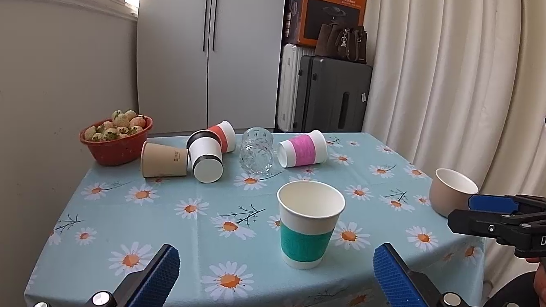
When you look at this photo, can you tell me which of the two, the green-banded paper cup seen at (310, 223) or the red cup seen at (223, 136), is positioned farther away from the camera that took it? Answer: The red cup.
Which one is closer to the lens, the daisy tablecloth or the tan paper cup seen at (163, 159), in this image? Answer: The daisy tablecloth.
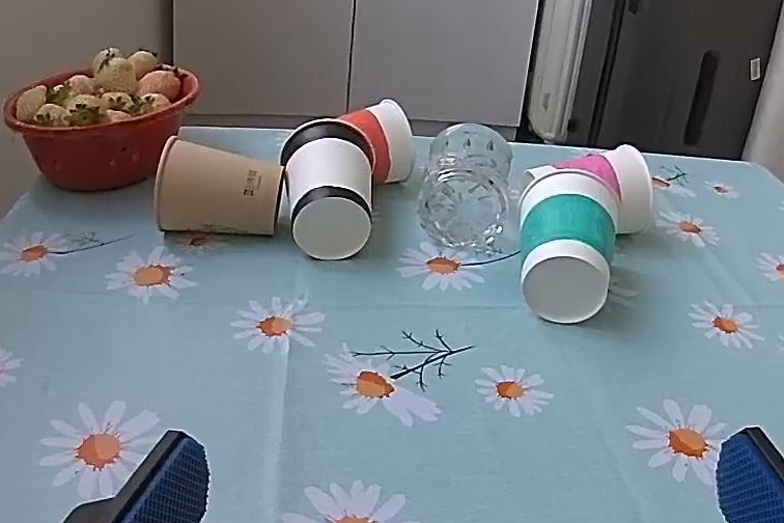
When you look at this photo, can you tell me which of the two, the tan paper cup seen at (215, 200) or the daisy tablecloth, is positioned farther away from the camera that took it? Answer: The tan paper cup.
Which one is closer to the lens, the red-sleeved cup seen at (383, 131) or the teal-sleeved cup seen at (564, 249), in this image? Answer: The teal-sleeved cup.
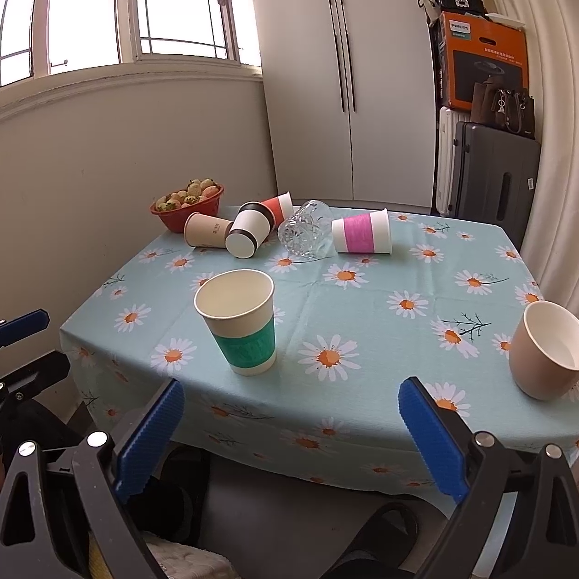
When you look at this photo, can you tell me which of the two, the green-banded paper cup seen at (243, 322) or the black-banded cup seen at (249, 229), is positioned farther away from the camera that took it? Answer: The black-banded cup.
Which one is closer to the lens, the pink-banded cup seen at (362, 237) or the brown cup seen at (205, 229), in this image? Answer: The pink-banded cup.
